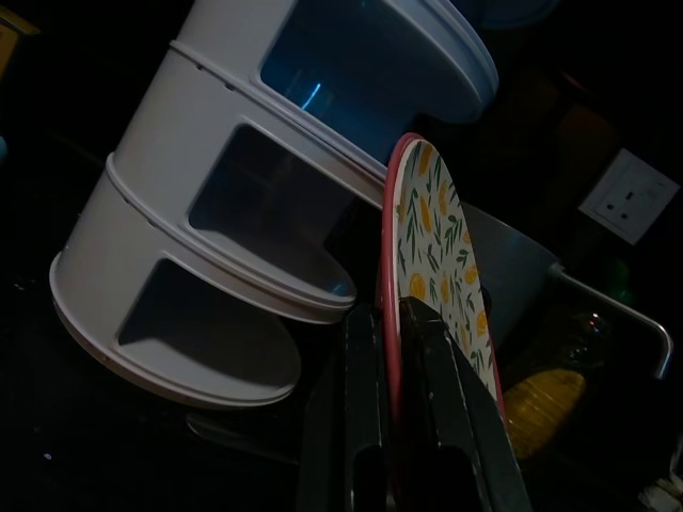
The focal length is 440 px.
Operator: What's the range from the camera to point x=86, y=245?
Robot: About 28.3 centimeters
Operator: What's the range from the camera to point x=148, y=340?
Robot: About 31.8 centimeters
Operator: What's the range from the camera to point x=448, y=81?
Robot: About 28.0 centimeters
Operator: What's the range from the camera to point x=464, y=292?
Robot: About 23.3 centimeters
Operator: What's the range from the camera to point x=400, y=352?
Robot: About 8.5 centimeters
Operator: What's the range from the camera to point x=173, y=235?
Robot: About 26.3 centimeters
